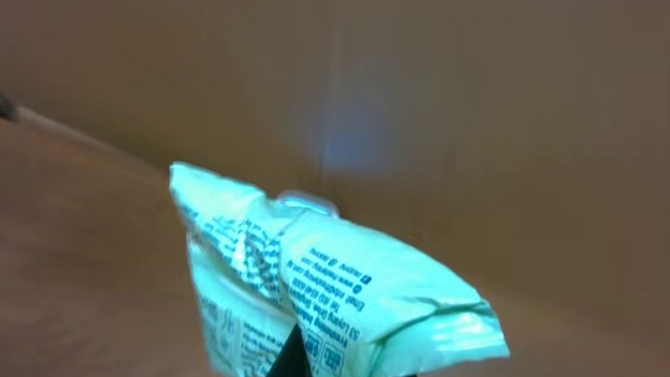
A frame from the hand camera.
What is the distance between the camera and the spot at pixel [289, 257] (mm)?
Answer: 92 mm
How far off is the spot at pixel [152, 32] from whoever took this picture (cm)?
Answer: 47.7 cm
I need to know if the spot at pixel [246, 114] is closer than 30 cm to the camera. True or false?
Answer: false
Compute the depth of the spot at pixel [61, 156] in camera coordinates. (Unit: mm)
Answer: 674 mm
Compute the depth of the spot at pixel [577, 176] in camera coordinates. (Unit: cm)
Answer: 40.5 cm
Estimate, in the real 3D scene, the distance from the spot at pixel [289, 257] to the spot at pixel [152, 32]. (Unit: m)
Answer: 0.479 m
